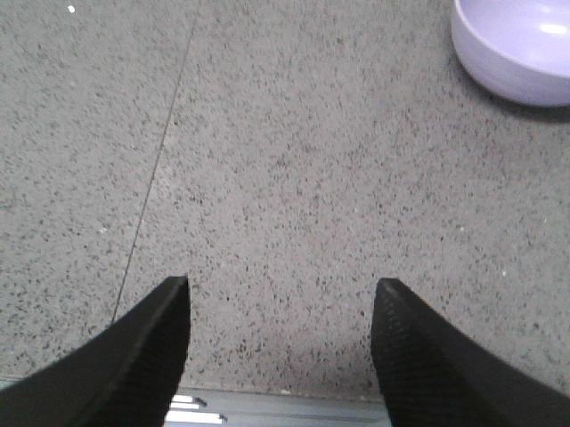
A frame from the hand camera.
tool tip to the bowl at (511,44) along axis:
26.9 centimetres
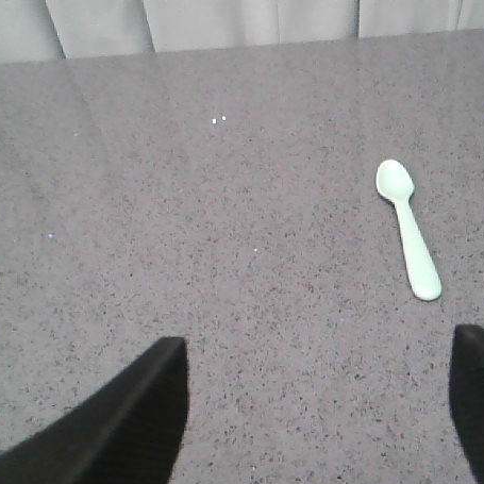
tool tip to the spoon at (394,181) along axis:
35.5 centimetres
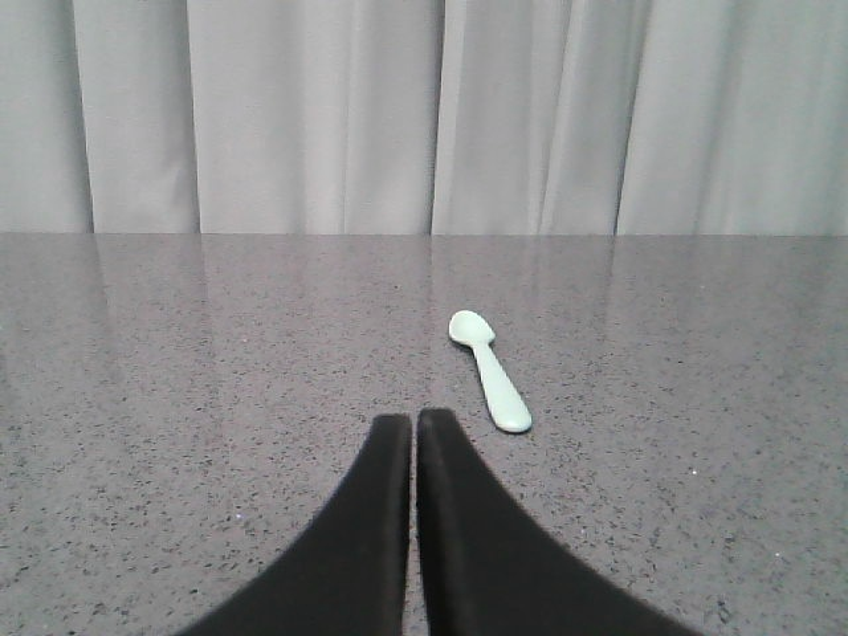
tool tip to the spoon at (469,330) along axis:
33.6 centimetres
